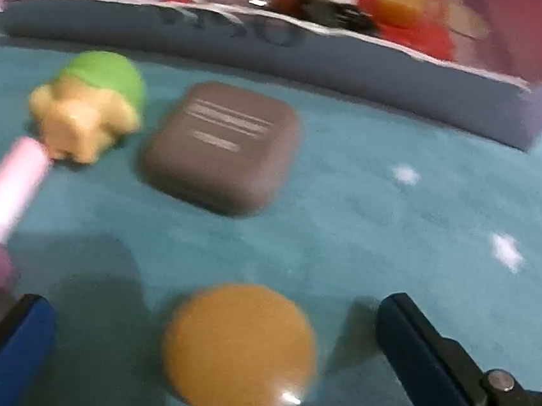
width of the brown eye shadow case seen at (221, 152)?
1.8 in

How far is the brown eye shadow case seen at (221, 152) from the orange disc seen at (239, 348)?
2.5 in

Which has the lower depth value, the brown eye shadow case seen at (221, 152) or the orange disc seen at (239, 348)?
the orange disc

